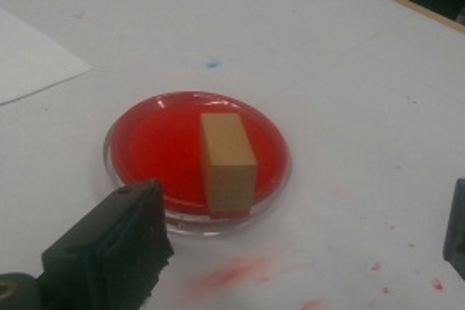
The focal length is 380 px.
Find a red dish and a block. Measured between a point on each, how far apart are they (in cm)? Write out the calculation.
Red dish: pixel (162, 145), depth ~ 16.1 cm
Block: pixel (226, 162), depth ~ 12.0 cm
Offset across the image ~ 3.5 cm
Depth offset = 16.1 - 12.0 = 4.1 cm
Total distance = sqrt(offset across the image**2 + depth offset**2) = sqrt(3.5**2 + 4.1**2) = 5.4 cm
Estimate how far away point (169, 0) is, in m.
0.288
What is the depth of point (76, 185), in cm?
15.3
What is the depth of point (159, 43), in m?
0.242
